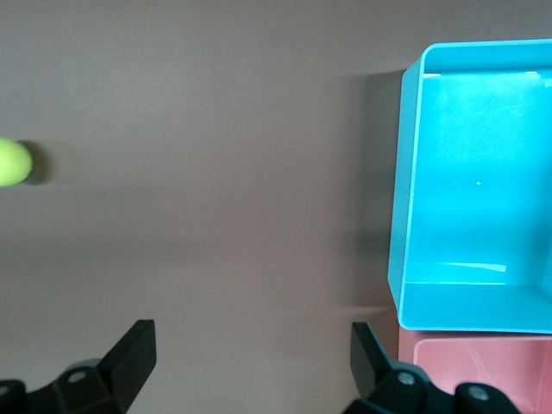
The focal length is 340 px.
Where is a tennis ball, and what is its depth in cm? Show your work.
Position in the image: (15, 159)
Opposite edges: (16, 141), (16, 183)
Span in pixels = 183 - 141 = 42 px
Physical span ≈ 5.6 cm
Depth = focal length * physical span / span in pixels = 340 * 5.6 / 42 = 45.3 cm
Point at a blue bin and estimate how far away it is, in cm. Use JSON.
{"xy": [470, 263], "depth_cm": 47.8}
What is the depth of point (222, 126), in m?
0.447
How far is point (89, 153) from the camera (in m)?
0.469
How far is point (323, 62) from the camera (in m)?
0.417
